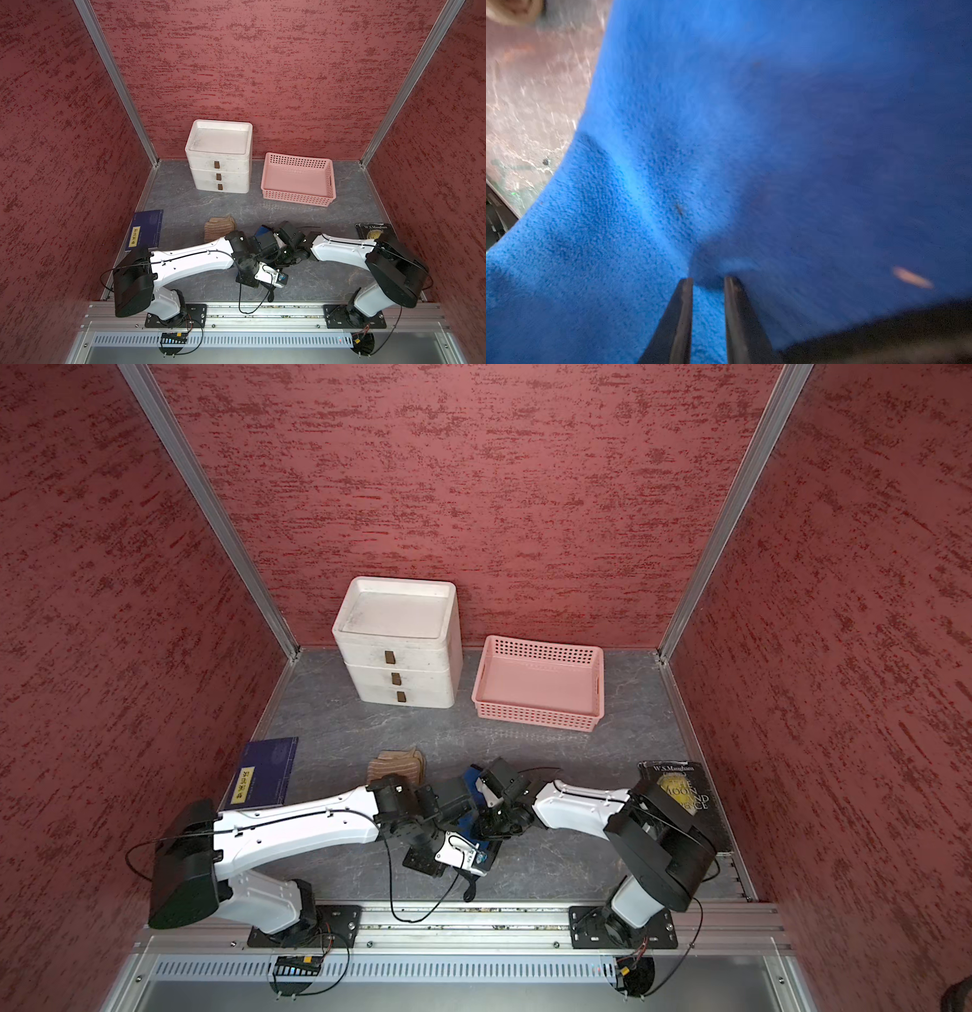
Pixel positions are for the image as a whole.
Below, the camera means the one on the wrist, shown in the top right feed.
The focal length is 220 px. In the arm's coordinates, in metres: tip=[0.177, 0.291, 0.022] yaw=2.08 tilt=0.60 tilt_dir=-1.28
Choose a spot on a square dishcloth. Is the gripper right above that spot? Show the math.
Square dishcloth: at (734, 113)
Going straight down, the gripper lands at: (711, 286)
Offset right in the image: about 0.005 m
Offset up in the image: about 0.071 m
Image right, in the arm's axes = (cos(yaw), sin(yaw)) = (cos(2.08), sin(2.08)) = (-0.487, 0.873)
Image up, in the arm's axes = (-sin(yaw), cos(yaw)) = (-0.873, -0.487)
Move = offset right * image right + offset up * image up = 0.005 * (-0.487, 0.873) + 0.071 * (-0.873, -0.487) = (-0.064, -0.030) m
New position = tip + move = (0.177, 0.291) + (-0.064, -0.030) = (0.113, 0.261) m
Length of the move = sqrt((-0.064)^2 + (-0.030)^2) = 0.071 m
Lined up (within 0.02 m)? 0.071 >= 0.02, so no
